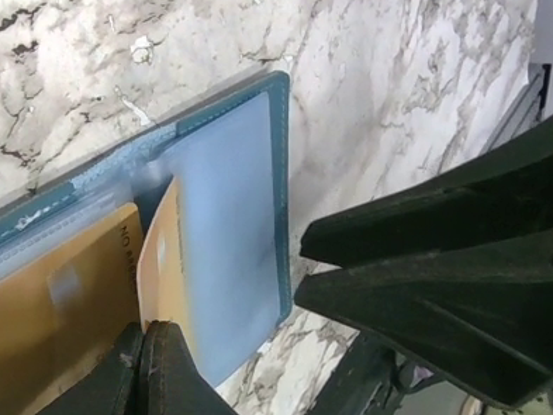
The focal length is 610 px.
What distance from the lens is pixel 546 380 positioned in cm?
19.5

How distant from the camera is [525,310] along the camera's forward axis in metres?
0.195

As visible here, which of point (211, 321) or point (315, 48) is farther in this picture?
point (315, 48)

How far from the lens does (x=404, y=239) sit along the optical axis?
0.221 meters

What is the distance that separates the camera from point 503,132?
59.7 centimetres

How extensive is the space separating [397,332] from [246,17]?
0.376 feet

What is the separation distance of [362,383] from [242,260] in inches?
8.50

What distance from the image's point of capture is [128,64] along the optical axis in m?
0.158

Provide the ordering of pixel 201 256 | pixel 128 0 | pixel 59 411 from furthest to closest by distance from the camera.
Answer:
pixel 201 256
pixel 128 0
pixel 59 411

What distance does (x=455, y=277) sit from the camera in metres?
0.184

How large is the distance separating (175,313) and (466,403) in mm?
665

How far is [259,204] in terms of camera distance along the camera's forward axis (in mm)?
214

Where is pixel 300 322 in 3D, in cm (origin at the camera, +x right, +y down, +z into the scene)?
(1.1, 5.5, 29.0)

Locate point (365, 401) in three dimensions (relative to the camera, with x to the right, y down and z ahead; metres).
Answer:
(0.057, 0.127, 0.401)

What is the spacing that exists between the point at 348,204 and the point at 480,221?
10.2 cm

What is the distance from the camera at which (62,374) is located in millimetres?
141

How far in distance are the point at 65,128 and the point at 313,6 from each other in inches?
5.07

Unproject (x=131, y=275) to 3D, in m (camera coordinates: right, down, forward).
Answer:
(-0.039, 0.018, 0.158)

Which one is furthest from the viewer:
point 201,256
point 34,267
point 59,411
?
point 201,256

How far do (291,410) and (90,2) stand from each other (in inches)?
8.90

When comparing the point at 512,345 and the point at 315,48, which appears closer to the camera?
the point at 512,345

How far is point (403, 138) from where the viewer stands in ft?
1.191

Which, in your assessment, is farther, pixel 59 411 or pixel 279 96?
pixel 279 96
